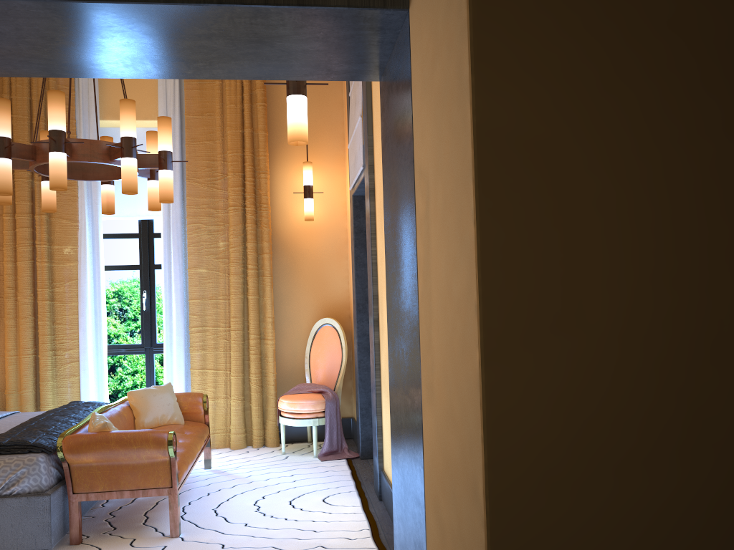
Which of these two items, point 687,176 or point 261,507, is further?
point 261,507

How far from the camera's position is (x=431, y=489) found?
5.45ft

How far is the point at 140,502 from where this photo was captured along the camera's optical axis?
4199mm

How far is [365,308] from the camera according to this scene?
5204 mm

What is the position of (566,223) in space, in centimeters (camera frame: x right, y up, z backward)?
(39, 13, -123)

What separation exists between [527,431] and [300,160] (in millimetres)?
5069

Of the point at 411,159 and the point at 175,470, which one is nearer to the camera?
the point at 411,159

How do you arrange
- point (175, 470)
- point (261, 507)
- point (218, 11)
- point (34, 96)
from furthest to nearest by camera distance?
point (34, 96) → point (261, 507) → point (175, 470) → point (218, 11)

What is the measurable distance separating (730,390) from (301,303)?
487cm

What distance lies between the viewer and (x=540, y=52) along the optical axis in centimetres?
123

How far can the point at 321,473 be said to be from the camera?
15.6ft

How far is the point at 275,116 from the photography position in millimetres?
5953

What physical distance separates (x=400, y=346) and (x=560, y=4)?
1.14m

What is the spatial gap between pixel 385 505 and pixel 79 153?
2765 millimetres

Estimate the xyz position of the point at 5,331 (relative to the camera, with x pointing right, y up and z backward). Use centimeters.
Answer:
(-309, -37, -542)

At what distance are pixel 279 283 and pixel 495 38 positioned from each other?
4839mm

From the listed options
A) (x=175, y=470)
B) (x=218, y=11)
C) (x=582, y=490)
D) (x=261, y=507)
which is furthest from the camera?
(x=261, y=507)

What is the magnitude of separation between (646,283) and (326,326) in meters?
4.64

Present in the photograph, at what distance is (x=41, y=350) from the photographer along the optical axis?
5450 millimetres

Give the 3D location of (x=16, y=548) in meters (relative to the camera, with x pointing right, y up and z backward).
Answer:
(-1.81, -1.35, -3.29)

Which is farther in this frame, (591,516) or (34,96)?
(34,96)

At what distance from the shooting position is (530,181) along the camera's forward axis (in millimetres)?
1226

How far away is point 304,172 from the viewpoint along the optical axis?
575cm
